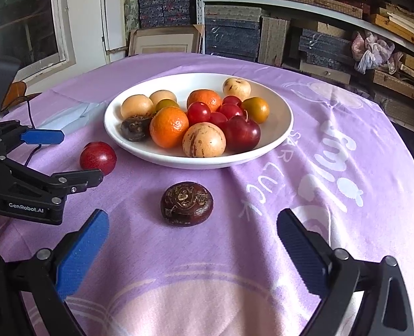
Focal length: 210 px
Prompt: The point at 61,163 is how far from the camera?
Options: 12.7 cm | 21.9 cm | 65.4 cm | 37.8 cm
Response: 21.9 cm

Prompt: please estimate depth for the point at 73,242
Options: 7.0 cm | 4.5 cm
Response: 7.0 cm

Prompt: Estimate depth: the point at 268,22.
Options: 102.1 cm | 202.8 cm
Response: 102.1 cm

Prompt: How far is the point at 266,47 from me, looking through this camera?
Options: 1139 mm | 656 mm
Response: 1139 mm

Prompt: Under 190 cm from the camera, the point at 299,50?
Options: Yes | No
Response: Yes

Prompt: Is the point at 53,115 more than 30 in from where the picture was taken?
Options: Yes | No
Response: No

